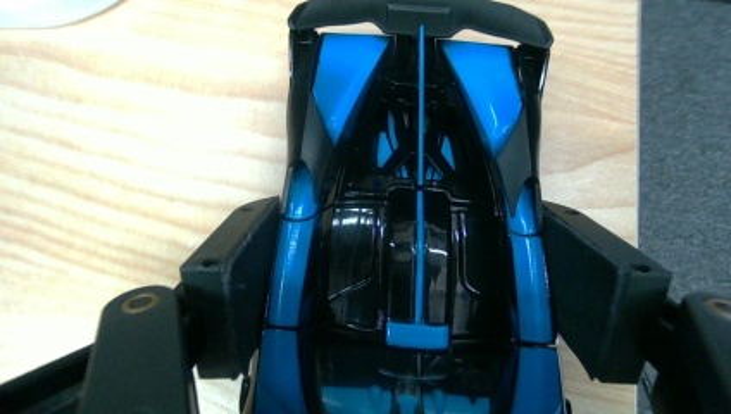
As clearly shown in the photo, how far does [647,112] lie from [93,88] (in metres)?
0.991

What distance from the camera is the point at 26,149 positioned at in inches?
4.91

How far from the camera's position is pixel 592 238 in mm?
72

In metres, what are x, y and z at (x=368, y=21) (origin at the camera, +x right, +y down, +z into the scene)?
(0.001, -0.044, 0.088)

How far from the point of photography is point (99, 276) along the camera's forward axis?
11.2cm

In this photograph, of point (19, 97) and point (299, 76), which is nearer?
point (299, 76)

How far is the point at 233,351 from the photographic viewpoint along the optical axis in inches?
2.66

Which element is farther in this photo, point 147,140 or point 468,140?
point 147,140

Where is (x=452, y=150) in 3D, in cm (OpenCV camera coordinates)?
(2.0, -1.3, 8.7)

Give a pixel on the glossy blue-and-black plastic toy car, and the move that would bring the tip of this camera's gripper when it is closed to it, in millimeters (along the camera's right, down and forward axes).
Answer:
(419,214), offset (3, -5, -30)

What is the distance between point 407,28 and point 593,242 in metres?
0.061

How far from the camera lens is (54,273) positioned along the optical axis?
11.2 centimetres

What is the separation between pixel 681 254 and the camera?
719mm

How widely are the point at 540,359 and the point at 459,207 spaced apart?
0.113 ft

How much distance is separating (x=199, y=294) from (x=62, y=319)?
7.5 cm

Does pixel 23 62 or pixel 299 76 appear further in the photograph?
pixel 23 62

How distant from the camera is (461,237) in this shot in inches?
3.25

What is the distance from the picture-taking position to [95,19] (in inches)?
5.54
